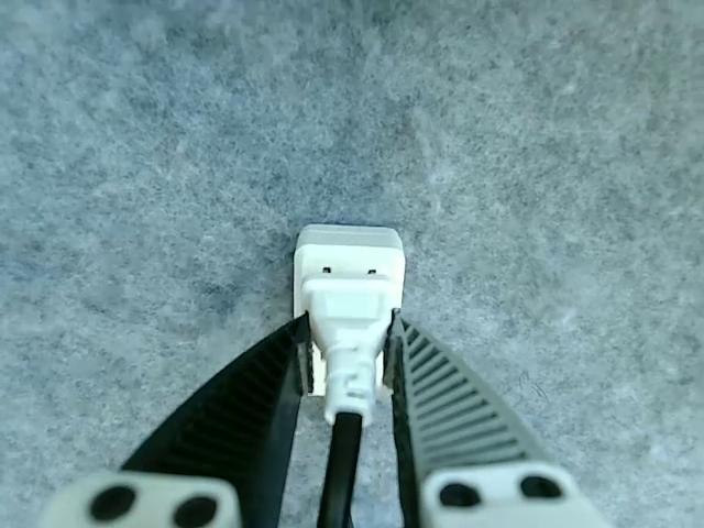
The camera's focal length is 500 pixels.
Give me the range from the camera to the point at (x=196, y=129). I need it in mm. -> 136
Give me the range from the camera to the white outlet socket at pixel (x=349, y=245). I need it in mm. -> 137
Give me the range from the camera to the white two-prong plug at pixel (x=350, y=300). I need it in mm. -> 131
Give me the range from the camera to the point at (x=508, y=20). I need it in mm. -> 132
Give me the range from the camera to the point at (x=17, y=476). I need it in mm. -> 179
